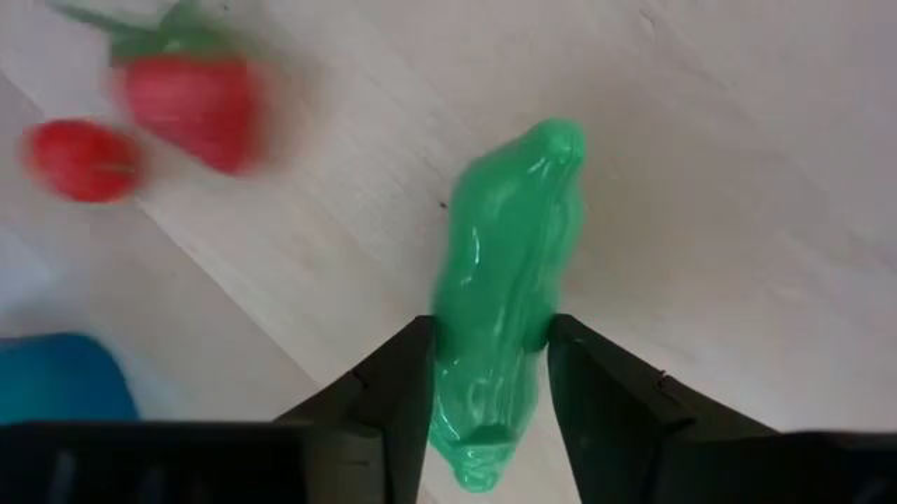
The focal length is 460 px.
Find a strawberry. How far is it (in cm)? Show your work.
Position in the image: (191, 93)
Endpoints: (127, 104), (226, 35)
Apparent span = sqrt((226 - 127)^2 + (104 - 35)^2) = 121 px
Physical span: about 3.1 cm
Distance = focal length * physical span / apparent span = 460 * 3.1 / 121 = 11.8 cm
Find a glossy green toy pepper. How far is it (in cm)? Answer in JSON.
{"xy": [515, 226], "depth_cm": 8.7}
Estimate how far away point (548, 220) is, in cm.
8.7
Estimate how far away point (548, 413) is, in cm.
12.6
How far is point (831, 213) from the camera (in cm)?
9.8
